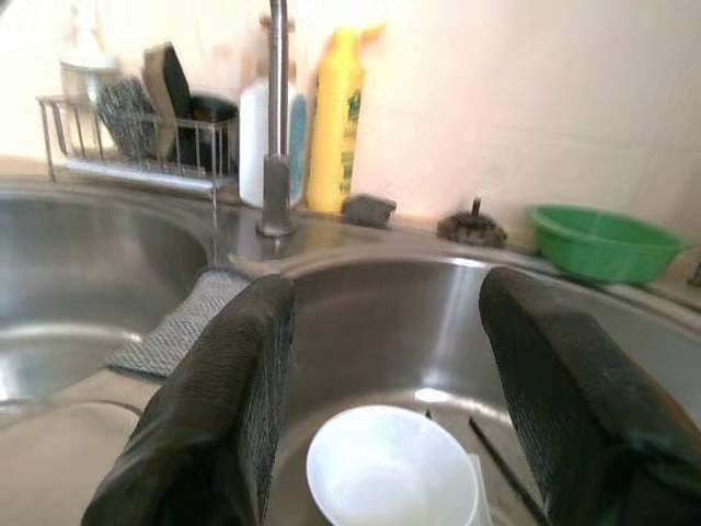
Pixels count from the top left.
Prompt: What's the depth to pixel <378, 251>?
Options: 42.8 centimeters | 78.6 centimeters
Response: 42.8 centimeters

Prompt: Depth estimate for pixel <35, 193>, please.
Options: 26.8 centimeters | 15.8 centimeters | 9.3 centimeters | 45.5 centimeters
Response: 45.5 centimeters

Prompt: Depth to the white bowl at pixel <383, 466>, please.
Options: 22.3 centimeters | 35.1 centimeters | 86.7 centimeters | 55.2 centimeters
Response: 35.1 centimeters

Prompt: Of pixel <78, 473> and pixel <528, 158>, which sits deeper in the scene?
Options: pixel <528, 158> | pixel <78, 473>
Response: pixel <528, 158>

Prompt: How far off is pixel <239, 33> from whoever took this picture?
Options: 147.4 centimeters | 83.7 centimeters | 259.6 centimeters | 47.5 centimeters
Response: 47.5 centimeters

